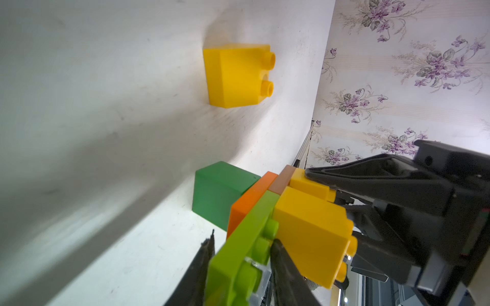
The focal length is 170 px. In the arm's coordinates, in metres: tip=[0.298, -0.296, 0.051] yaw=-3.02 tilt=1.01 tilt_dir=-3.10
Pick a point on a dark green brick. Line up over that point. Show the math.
Dark green brick: pixel (217, 193)
Where the gripper would land: (180, 208)
Error right in the picture ≈ 0.019 m
Error up in the picture ≈ 0.007 m
Picture right, in the arm's axes = (cos(yaw), sin(yaw)) = (cos(-3.02), sin(-3.02)) = (-0.993, -0.121)
Picture up, in the arm's axes = (-sin(yaw), cos(yaw)) = (0.121, -0.993)
Move = error right · picture right + error up · picture up = 0.019 · (-0.993, -0.121) + 0.007 · (0.121, -0.993) = (-0.018, -0.009) m
New position = tip + move = (0.298, -0.296) + (-0.018, -0.009) = (0.280, -0.305) m
Distance to move = √((-0.018)² + (-0.009)²) = 0.02012 m
Lined up before moving (within 0.02 m)? 0.02012 ≥ 0.02, so no
